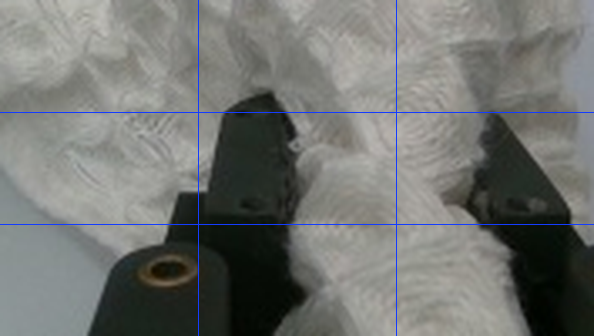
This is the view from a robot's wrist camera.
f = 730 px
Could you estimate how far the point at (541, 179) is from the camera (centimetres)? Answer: 8.7 centimeters
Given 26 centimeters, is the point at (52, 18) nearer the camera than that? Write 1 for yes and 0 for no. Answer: 1
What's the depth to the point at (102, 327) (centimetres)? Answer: 6.6 centimeters
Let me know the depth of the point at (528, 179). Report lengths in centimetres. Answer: 8.7 centimeters
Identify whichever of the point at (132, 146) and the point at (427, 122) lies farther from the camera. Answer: The point at (132, 146)
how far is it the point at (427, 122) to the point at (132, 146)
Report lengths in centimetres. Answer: 6.2 centimeters
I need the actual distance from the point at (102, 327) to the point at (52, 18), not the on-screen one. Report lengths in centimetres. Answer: 9.1 centimeters
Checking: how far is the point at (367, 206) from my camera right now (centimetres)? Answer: 7.7 centimeters
